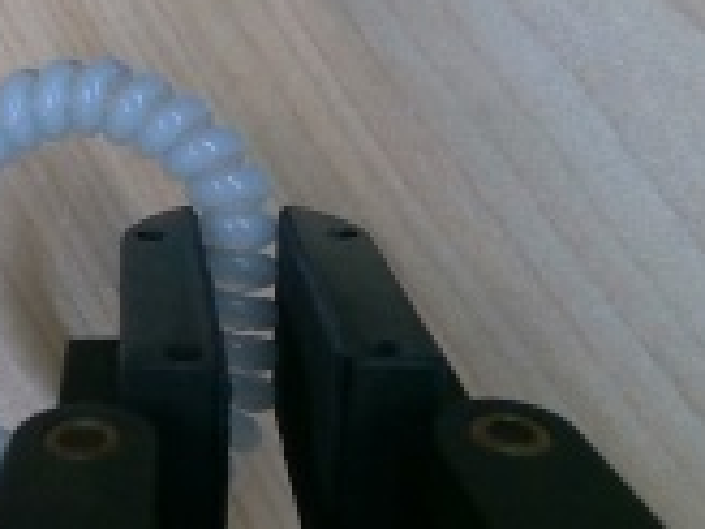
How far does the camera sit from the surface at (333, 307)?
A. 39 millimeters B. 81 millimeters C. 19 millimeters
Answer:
B
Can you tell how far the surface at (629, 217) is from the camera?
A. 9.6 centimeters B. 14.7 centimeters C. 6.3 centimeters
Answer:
B
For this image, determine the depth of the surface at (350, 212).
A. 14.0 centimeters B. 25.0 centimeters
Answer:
A
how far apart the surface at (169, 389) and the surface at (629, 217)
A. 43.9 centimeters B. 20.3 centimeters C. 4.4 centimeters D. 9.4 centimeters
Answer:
D
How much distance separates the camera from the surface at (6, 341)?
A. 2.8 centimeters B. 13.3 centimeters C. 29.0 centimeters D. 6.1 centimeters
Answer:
B
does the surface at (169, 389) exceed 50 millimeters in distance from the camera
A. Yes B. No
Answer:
A
